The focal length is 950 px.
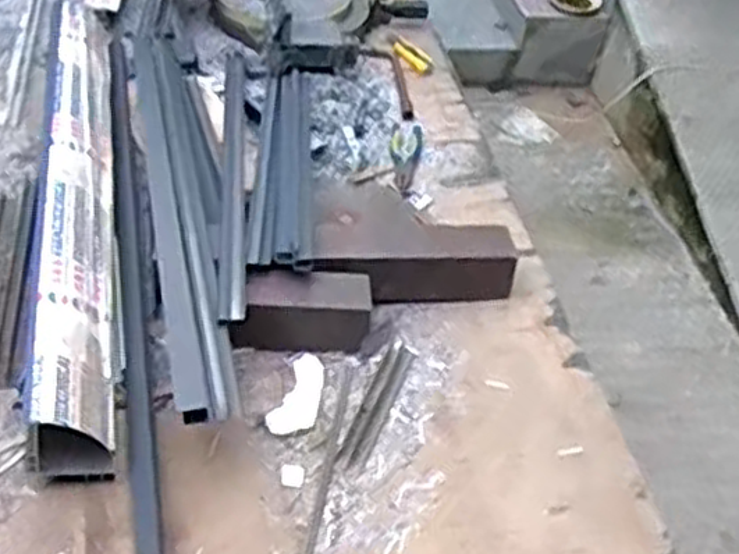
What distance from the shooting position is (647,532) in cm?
114.1

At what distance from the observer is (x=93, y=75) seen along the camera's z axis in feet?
5.438

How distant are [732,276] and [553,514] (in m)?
1.728

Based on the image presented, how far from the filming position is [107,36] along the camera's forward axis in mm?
1874

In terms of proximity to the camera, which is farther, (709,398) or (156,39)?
(709,398)

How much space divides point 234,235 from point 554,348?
0.493 meters

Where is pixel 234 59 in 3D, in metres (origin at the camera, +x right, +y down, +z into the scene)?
(-0.270, -0.435, 1.906)

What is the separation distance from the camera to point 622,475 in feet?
3.963

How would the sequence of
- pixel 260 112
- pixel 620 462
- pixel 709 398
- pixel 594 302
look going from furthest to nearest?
pixel 594 302
pixel 709 398
pixel 260 112
pixel 620 462

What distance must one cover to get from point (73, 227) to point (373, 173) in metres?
0.604

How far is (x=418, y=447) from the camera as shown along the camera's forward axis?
1232 millimetres

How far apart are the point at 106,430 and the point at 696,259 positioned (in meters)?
2.103

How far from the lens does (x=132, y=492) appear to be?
1.092 metres

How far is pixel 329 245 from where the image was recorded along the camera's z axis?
137.5 cm

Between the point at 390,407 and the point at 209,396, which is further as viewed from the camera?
the point at 390,407

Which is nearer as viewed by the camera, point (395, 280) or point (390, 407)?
point (390, 407)

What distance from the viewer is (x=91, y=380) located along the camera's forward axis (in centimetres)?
110.7

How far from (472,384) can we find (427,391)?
2.59 inches

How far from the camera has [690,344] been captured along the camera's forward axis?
2544 millimetres

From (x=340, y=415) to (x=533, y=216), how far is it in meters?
1.762

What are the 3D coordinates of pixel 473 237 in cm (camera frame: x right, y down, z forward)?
(15.8, -6.0, 145.3)

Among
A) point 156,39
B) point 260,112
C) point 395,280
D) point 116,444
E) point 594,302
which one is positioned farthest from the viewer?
point 594,302

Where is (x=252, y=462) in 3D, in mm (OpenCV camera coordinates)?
(-145, 230, 1173)
